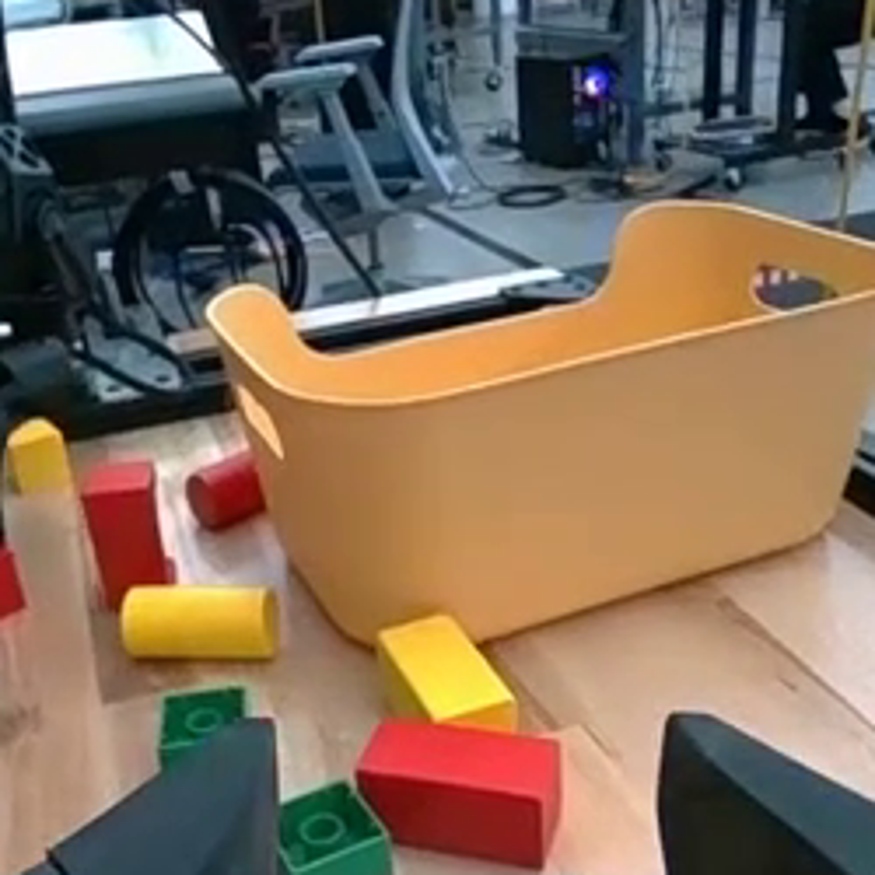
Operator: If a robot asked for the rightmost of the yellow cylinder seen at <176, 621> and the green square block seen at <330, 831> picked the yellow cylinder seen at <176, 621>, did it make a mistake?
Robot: yes
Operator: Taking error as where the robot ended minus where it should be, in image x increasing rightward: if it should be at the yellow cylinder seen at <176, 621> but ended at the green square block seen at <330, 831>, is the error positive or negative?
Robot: positive
